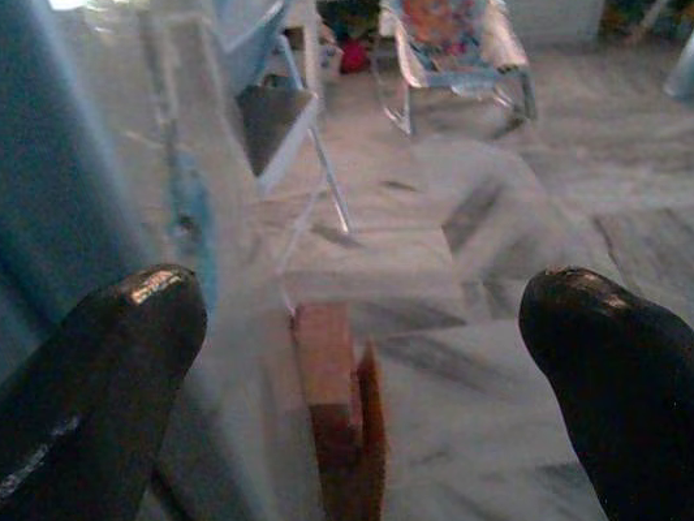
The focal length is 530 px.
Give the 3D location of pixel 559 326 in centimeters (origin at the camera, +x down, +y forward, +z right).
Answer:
(1.2, 9.4, 3.7)

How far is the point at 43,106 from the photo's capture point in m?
0.12

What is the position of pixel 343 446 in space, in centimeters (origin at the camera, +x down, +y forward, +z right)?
(29.6, 84.1, -0.7)

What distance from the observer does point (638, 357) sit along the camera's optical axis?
74 millimetres

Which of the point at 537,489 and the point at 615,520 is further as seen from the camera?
the point at 537,489

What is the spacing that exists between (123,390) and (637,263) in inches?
52.70

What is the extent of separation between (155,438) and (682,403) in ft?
0.24

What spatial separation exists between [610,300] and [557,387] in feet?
0.07

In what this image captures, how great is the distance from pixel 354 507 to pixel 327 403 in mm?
183

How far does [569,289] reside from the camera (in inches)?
3.69

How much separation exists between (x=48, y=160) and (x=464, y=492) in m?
0.87

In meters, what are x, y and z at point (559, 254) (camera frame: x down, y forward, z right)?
(-0.013, 1.253, 0.496)

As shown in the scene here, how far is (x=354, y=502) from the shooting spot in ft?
2.71

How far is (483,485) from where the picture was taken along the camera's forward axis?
0.86 m

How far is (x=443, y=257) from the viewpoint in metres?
1.26

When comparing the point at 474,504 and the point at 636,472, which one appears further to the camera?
the point at 474,504

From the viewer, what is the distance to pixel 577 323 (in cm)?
8.9

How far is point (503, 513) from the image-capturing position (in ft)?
2.73

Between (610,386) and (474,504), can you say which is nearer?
(610,386)

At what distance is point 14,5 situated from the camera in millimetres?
112

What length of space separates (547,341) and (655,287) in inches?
48.47
